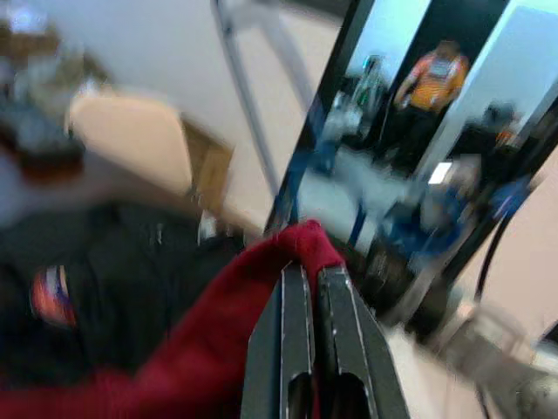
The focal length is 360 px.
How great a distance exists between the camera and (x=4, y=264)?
0.292 meters

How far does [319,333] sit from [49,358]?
0.257 metres

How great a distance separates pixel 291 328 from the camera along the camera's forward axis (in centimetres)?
7.3

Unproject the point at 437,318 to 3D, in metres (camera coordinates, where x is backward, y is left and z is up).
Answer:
(-0.265, -0.116, -0.083)

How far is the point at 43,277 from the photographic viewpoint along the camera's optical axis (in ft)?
0.912

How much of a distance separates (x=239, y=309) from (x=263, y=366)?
0.058m

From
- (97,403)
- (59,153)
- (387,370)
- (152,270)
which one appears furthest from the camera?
(59,153)

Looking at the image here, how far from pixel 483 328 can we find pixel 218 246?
27.7 centimetres

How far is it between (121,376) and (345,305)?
20.5 centimetres

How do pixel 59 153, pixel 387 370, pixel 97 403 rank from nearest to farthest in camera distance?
pixel 387 370, pixel 97 403, pixel 59 153

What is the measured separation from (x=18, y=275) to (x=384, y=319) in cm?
29.1

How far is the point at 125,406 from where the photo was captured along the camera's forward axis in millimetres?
161

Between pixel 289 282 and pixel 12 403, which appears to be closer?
pixel 289 282

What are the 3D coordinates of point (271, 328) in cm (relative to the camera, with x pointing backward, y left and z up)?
(-7.5, 0.2, -2.6)

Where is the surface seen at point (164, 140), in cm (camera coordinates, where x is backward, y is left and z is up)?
(-84.9, 28.5, 16.4)

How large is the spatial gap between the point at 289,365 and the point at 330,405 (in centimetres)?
1.3

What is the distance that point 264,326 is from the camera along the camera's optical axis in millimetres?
77

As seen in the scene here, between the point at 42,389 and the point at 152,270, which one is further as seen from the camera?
the point at 152,270

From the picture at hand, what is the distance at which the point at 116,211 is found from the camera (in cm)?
41.4

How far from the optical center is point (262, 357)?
0.228 feet

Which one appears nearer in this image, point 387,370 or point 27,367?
point 387,370

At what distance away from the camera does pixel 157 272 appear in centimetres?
33.7

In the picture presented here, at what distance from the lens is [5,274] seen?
0.280 meters
